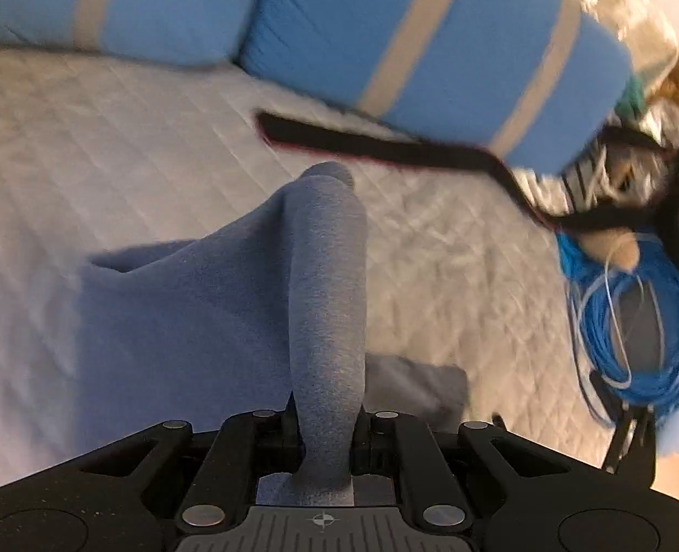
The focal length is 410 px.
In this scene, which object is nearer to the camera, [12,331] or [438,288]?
[12,331]

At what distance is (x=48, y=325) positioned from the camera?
0.26 metres

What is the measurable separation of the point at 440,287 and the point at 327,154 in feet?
0.69

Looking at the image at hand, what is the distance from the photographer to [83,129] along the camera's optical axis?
34.9 cm

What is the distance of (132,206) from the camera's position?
337 millimetres

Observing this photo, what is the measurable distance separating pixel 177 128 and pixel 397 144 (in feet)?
0.94

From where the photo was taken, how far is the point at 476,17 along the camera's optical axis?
430 mm

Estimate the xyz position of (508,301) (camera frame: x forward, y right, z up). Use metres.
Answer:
(0.513, 0.227, -0.031)

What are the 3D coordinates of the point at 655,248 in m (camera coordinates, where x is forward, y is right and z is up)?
(0.581, 0.586, 0.062)

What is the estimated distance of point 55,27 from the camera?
1.095ft

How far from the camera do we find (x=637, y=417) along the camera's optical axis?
0.52m

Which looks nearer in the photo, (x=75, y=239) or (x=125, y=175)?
(x=75, y=239)

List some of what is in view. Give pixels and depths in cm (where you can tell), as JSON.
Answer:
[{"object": "grey garment", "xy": [195, 326]}, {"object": "bed", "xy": [52, 162], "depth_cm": 31.9}]

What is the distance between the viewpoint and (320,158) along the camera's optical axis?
1.574 ft

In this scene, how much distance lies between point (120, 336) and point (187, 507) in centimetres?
25.8

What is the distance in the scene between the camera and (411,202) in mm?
518

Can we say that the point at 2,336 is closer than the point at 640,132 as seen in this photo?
Yes

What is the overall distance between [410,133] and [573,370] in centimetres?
42.6
